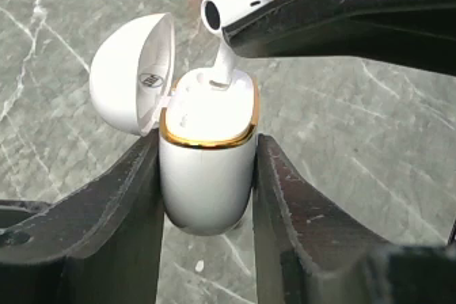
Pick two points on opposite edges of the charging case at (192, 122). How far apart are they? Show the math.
Real size ≈ 5.4 cm
Edges: (126, 24), (247, 202)
Apparent size = sqrt((247 - 126)^2 + (202 - 24)^2) = 215 px
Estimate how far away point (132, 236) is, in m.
0.097
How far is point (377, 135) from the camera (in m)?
0.442
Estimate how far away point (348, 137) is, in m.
0.437
